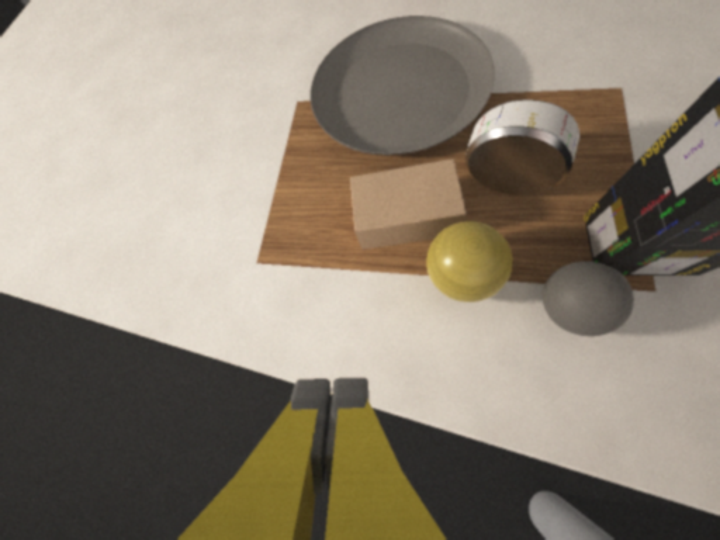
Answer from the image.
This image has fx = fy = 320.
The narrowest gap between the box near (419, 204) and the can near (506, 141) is 10 mm.
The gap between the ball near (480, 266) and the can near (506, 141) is 58 mm.
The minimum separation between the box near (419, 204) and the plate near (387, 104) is 32 mm.
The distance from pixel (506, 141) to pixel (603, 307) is 141 mm.
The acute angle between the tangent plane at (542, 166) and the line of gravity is 0°.
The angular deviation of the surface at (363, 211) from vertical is 90°.
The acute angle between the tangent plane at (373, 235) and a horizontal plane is 89°.
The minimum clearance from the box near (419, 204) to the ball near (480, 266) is 7 mm.
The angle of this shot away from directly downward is 22°.
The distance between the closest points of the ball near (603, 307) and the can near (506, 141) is 72 mm.
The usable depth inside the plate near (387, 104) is 17 mm.
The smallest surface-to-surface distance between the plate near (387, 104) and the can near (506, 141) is 25 mm.
